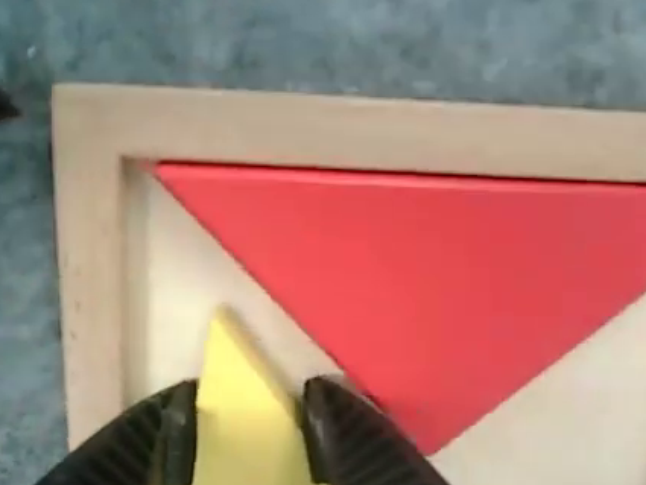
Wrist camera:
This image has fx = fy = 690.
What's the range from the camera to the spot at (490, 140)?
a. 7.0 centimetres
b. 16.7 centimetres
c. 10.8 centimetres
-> c
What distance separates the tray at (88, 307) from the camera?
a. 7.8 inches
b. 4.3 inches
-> b
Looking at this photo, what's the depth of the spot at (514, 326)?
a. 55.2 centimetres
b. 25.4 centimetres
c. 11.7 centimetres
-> c
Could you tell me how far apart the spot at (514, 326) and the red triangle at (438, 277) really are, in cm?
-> 1.6 centimetres
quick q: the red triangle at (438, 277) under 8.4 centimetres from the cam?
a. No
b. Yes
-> a
